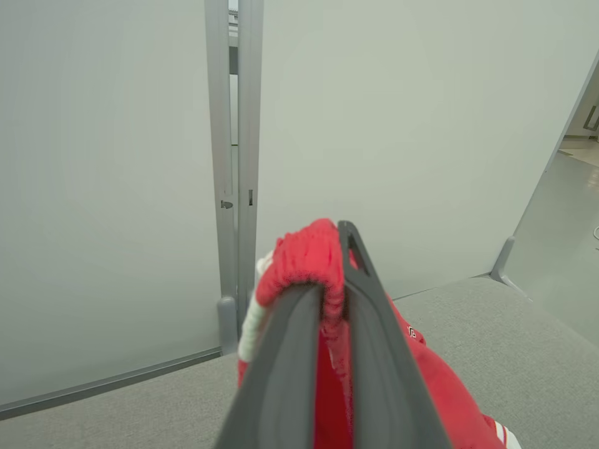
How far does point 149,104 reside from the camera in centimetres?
47.4

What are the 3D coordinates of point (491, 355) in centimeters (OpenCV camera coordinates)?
(31.9, 21.9, 48.3)

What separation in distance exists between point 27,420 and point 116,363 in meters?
0.355

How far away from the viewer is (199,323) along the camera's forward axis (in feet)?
2.386

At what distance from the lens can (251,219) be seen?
0.636 meters

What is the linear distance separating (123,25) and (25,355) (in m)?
0.627

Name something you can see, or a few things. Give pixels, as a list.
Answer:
- garment (305, 262)

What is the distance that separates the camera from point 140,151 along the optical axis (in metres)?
0.503

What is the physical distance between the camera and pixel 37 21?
1.263 ft

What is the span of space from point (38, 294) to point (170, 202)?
280 millimetres

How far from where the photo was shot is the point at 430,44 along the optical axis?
582 millimetres

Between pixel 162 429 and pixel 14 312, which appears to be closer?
pixel 162 429

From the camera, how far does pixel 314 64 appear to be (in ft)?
1.729

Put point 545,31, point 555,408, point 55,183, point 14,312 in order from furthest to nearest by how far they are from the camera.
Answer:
point 545,31, point 14,312, point 55,183, point 555,408

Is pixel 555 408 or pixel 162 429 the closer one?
pixel 162 429

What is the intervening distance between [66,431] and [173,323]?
1.159ft

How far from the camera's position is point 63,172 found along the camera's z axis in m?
0.479

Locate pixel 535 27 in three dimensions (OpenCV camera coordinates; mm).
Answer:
(559, -468, 650)
